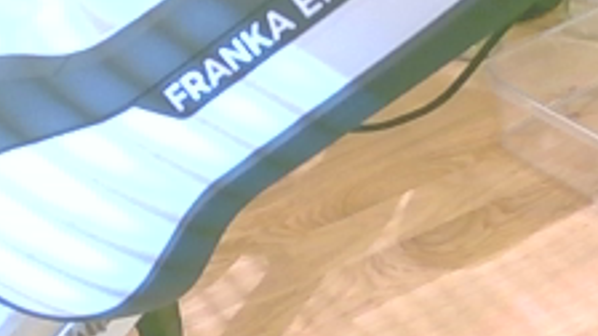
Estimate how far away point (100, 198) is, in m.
0.311
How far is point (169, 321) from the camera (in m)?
0.594
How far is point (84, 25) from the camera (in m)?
0.342
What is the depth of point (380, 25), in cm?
28.1
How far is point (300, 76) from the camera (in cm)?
29.0
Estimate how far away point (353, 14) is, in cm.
28.0
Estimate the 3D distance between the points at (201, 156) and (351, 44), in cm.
5.7
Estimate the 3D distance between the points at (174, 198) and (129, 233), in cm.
1.8
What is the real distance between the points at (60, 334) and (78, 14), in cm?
20.0
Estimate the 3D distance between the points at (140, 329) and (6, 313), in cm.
13.4
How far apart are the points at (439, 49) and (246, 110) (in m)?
0.057
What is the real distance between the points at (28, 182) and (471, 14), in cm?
13.9
